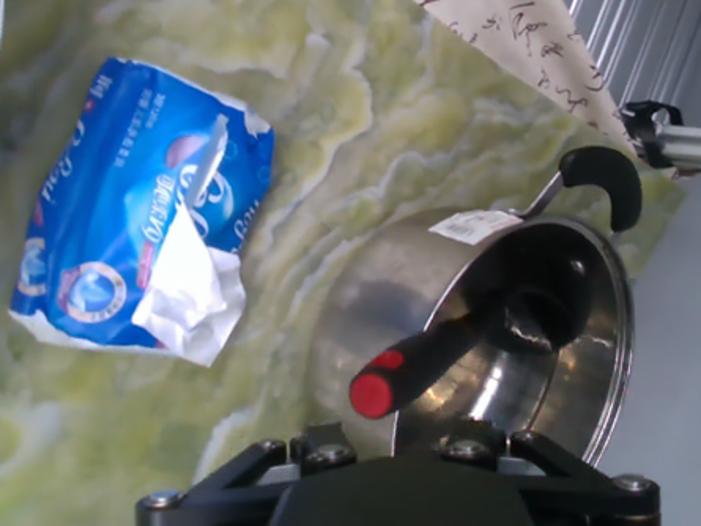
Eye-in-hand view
Estimate the blue-and-white tissue pack's real width, not how big it looks in the image. Roughly is fine. -> 11cm.
Next: the blue-and-white tissue pack or the pot at (451, 257), which is closer to the camera? -> The blue-and-white tissue pack.
